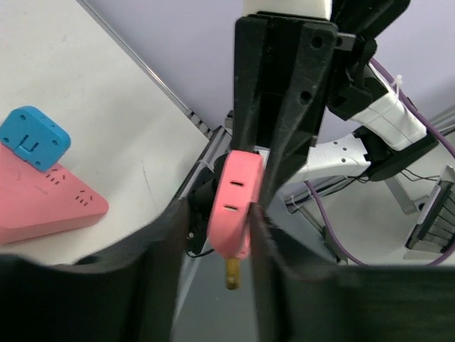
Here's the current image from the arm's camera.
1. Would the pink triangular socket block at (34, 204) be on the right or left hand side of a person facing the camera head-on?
right
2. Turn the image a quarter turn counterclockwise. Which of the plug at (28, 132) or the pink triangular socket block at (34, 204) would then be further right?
the pink triangular socket block
